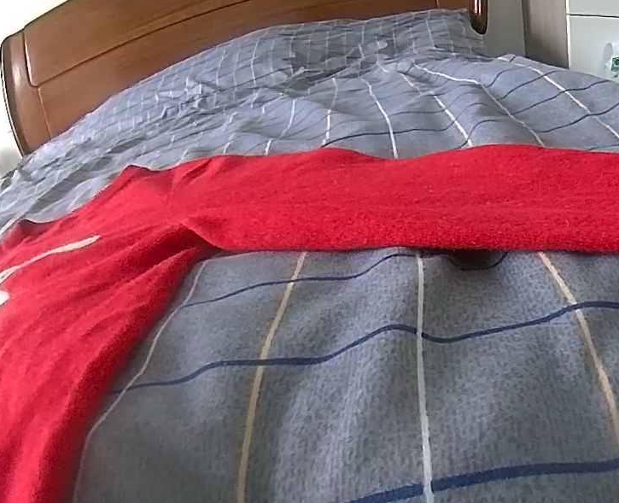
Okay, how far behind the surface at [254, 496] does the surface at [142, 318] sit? approx. 0.091 meters
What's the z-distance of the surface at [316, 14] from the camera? approx. 1.631 meters
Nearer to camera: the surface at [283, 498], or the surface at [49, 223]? the surface at [283, 498]
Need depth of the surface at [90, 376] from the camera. approx. 0.158 meters
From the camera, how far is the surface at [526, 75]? approx. 0.438 meters
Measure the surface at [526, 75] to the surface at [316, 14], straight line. approx. 1.359 meters
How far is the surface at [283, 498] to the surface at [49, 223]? approx. 0.442 meters
